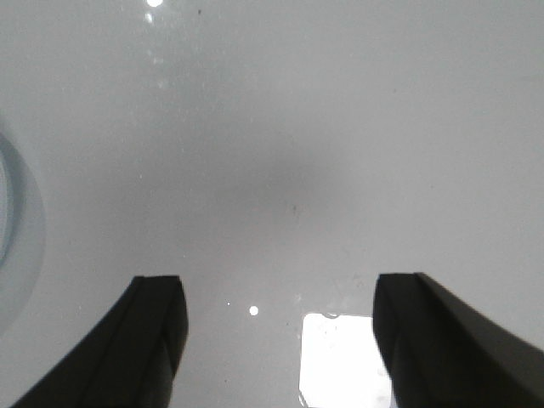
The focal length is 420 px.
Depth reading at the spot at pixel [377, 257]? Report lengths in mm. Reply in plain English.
281 mm.
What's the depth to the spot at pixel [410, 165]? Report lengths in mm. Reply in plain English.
I'd estimate 285 mm.
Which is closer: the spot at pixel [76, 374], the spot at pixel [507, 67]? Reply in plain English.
The spot at pixel [76, 374] is nearer.
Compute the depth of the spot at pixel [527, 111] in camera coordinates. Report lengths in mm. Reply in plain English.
It's 288 mm away.
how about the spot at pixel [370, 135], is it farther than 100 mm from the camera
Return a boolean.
true
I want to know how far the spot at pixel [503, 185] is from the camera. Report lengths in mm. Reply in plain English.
About 285 mm.
